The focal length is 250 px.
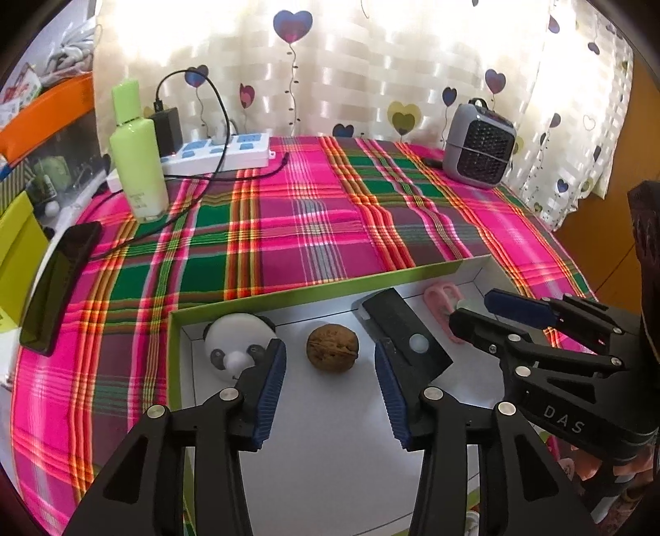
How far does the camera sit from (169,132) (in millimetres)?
246

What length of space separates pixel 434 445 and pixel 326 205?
0.24 m

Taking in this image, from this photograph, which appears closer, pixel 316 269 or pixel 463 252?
pixel 316 269

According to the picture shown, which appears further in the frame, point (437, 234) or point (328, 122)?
point (328, 122)

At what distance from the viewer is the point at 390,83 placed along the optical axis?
36.5cm

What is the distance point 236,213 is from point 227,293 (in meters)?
0.10

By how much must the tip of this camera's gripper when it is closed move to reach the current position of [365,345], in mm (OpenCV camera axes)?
(24, 8, 30)

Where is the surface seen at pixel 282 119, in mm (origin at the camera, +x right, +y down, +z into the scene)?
(-84, -289, 384)

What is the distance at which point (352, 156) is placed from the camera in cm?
35.2

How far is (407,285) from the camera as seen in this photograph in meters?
0.17

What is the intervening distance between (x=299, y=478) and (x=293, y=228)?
0.649 feet

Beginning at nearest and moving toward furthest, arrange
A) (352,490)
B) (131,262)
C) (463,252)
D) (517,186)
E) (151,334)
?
(352,490)
(151,334)
(131,262)
(463,252)
(517,186)

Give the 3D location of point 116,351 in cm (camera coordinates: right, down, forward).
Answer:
(-15.7, 5.3, 13.2)

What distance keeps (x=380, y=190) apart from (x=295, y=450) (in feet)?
0.92

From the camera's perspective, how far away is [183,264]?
0.616ft

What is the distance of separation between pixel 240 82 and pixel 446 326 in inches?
18.42

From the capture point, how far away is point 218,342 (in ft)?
0.42

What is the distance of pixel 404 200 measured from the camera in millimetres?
281

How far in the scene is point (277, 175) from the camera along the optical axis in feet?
0.96

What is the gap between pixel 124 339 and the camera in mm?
140

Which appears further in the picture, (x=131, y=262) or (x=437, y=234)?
(x=437, y=234)

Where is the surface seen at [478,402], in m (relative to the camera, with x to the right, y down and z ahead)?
(0.103, 0.084, 0.139)

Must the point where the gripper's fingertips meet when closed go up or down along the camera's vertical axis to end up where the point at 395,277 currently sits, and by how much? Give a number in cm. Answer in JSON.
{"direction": "up", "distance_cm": 3.7}

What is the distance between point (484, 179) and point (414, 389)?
38.9 cm

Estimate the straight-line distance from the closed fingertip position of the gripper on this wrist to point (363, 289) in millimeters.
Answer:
47

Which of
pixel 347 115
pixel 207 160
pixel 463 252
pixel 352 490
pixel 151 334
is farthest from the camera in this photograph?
pixel 347 115

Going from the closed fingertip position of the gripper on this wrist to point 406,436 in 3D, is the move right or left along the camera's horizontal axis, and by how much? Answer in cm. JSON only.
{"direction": "right", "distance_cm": 2.3}
